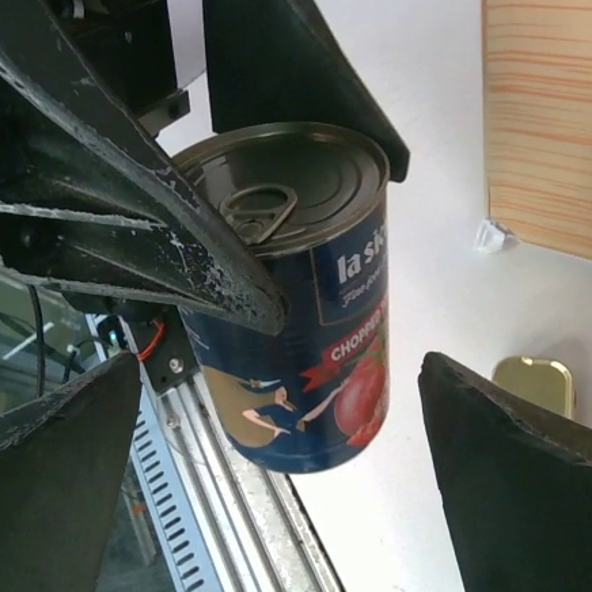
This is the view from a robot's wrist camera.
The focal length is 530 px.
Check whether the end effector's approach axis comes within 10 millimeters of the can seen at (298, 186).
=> Nope
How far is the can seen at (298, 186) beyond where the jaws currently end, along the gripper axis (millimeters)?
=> 38 millimeters
